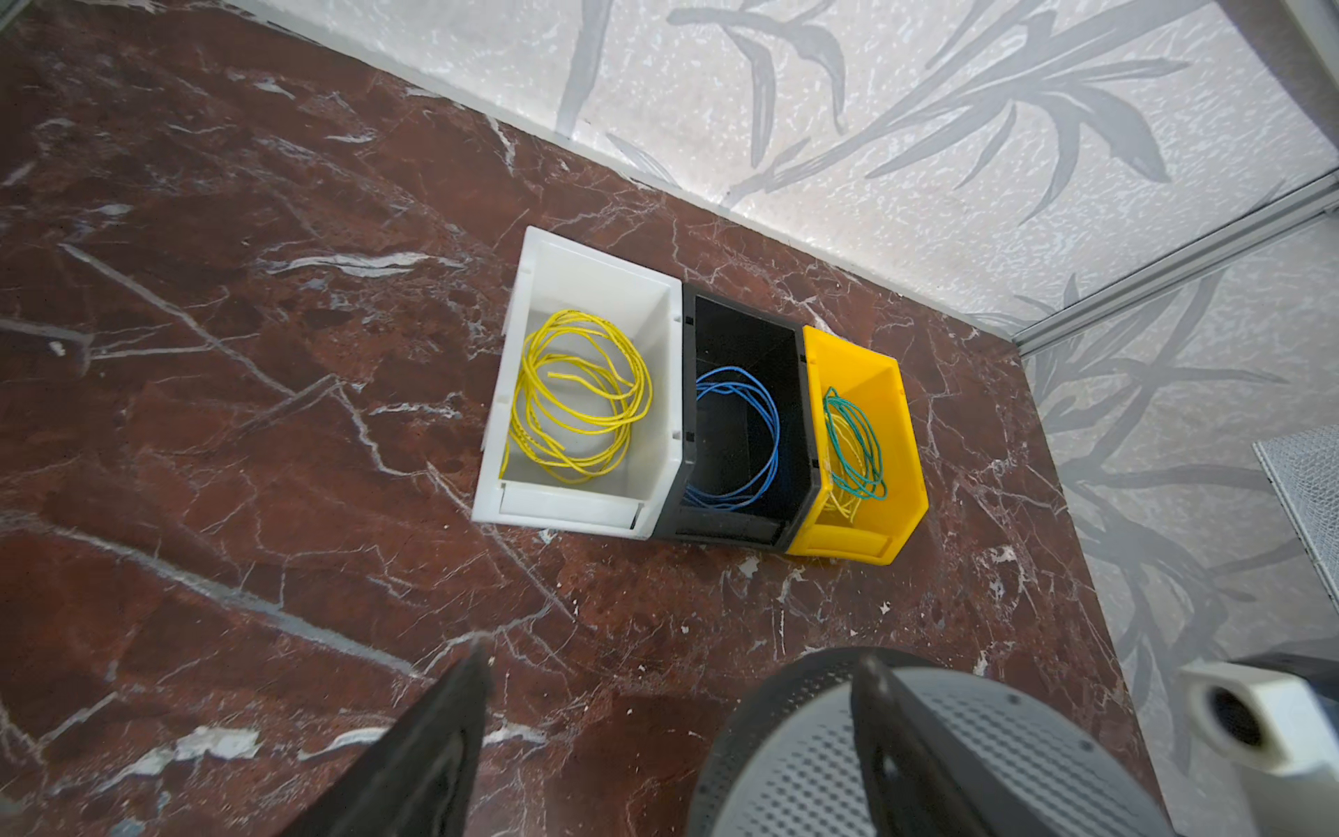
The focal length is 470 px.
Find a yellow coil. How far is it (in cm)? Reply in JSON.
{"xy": [541, 451], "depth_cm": 34.6}
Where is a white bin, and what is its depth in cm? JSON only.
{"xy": [569, 274], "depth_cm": 34.6}
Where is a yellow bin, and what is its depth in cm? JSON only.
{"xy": [848, 367], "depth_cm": 46.2}
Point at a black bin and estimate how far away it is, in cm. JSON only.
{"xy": [732, 335], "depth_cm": 41.9}
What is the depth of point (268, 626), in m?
0.25
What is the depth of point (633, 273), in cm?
35.2
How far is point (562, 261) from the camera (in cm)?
33.7
